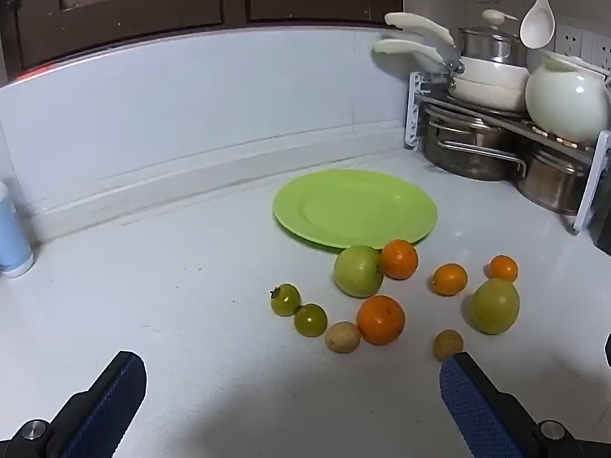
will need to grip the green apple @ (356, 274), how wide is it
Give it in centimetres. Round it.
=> 4 centimetres
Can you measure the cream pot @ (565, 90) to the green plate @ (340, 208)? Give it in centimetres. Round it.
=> 39 centimetres
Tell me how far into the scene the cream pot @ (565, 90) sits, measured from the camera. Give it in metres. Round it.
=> 0.36 metres
